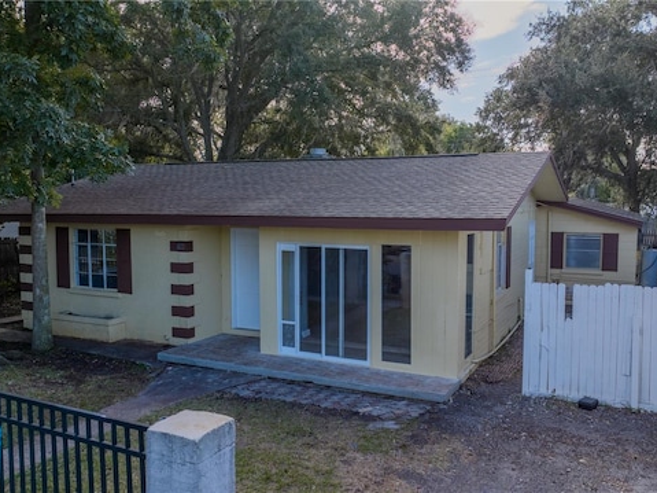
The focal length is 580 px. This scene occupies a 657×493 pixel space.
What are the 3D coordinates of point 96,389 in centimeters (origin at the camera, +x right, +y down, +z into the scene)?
(-329, 202, 822)

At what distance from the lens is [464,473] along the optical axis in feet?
18.1

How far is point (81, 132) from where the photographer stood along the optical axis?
894 centimetres

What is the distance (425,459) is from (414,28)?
18.1m

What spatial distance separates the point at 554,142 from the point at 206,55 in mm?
19643

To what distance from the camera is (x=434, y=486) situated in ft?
17.1

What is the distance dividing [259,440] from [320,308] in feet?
10.1

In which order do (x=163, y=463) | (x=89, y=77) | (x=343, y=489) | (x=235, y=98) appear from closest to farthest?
(x=163, y=463) → (x=343, y=489) → (x=89, y=77) → (x=235, y=98)

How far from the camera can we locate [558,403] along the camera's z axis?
291 inches

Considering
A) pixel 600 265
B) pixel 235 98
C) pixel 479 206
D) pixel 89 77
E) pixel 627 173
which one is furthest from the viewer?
pixel 627 173

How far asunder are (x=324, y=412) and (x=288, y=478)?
1899mm

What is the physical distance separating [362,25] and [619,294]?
15.5 meters

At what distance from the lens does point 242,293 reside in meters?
11.2

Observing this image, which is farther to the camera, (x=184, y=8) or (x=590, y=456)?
(x=184, y=8)

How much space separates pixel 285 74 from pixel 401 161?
922 cm

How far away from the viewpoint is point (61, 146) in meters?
8.51

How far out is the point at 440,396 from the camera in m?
7.55

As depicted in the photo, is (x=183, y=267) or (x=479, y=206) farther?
(x=183, y=267)

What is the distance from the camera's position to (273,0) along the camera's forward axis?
19683mm

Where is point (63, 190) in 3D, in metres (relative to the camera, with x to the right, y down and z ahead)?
(-6.08, -1.29, 13.31)

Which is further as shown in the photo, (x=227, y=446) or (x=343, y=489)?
(x=343, y=489)

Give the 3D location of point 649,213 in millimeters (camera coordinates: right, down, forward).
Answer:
(16003, -1640, 28493)

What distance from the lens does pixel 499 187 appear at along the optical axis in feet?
28.9
